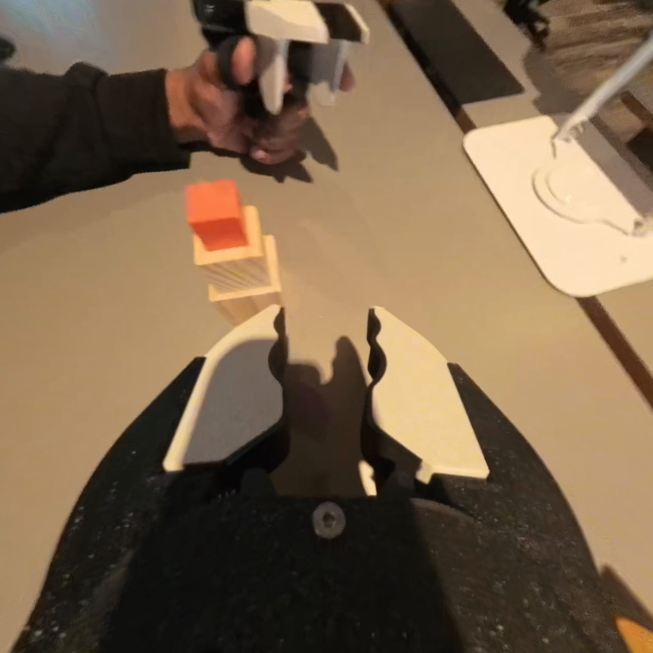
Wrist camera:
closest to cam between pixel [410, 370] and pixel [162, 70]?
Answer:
pixel [410, 370]
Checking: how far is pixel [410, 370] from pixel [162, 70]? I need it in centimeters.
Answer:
36.1 centimetres
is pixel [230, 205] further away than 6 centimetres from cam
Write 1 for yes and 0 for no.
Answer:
1
